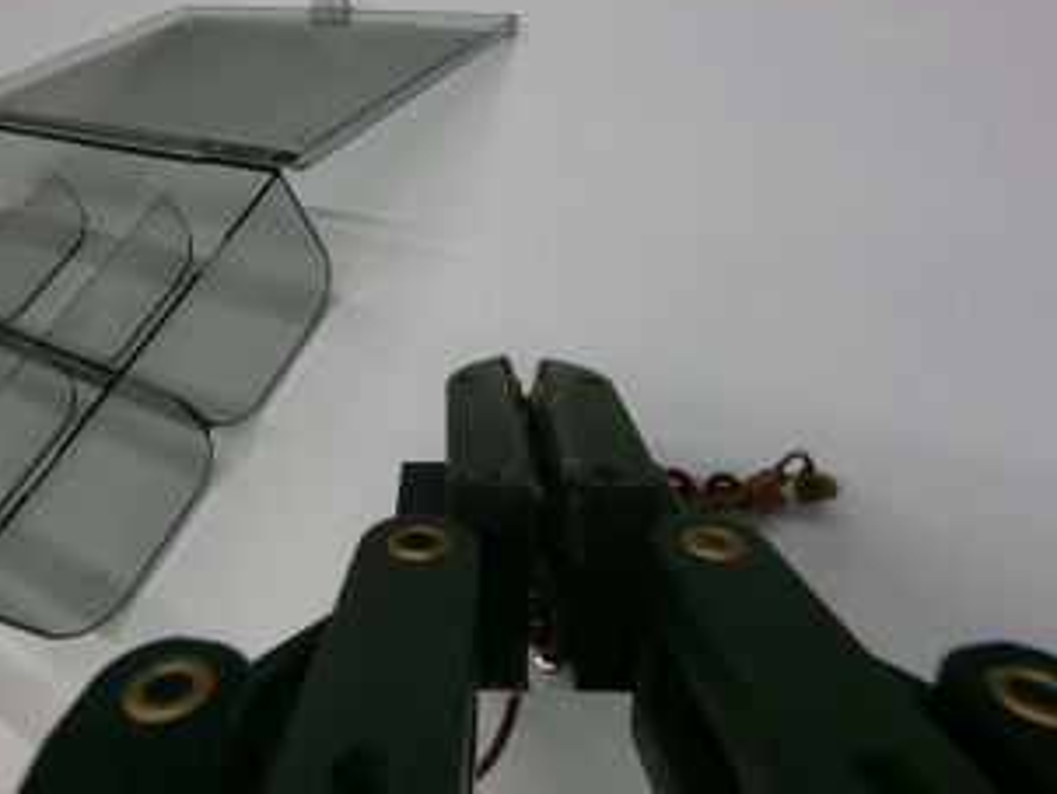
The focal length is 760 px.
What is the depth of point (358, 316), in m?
0.22
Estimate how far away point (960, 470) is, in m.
0.15
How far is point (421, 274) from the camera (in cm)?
22.3
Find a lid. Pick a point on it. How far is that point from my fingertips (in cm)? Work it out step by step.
Where the fingertips would meet: pixel (517, 418), depth ≈ 11.2 cm
Lid: pixel (316, 78), depth ≈ 29.2 cm
Ahead = object depth − fingertip depth = 29.2 − 11.2 = 18.0 cm
Right of the fingertips ≈ -6.3 cm
Down from the fingertips ≈ -12.0 cm
Straight-line distance = √(ahead² + right² + down²) = √(18.0² + (-6.3)² + (-12.0)²) = 22.5 cm
